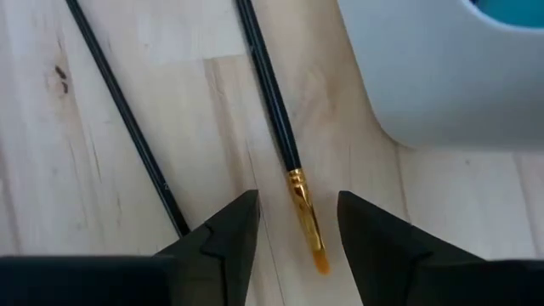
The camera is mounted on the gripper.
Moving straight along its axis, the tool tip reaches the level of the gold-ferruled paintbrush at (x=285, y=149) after 0.3 in.
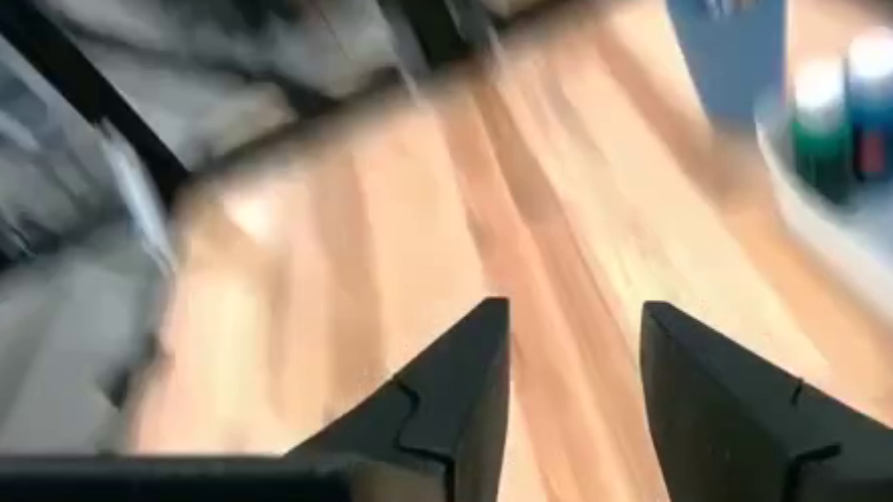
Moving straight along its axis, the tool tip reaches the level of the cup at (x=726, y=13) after 14.0 in.
